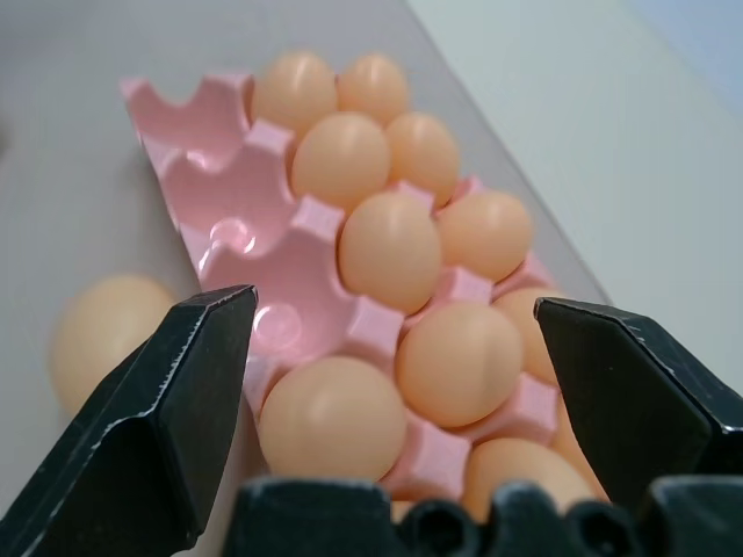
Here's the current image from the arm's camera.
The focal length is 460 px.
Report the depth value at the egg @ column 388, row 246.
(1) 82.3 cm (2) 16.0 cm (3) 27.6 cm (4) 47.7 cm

(2) 16.0 cm

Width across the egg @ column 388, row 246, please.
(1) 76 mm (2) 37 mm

(2) 37 mm

